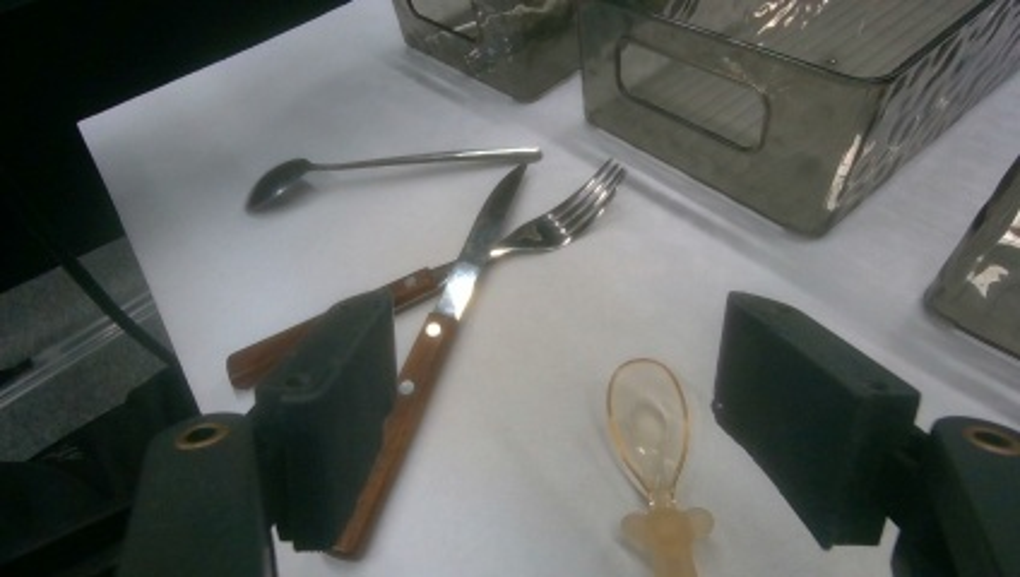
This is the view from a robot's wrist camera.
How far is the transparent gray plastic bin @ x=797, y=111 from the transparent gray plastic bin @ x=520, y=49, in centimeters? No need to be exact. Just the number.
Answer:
17
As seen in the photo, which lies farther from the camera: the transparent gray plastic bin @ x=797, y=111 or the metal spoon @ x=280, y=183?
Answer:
metal spoon
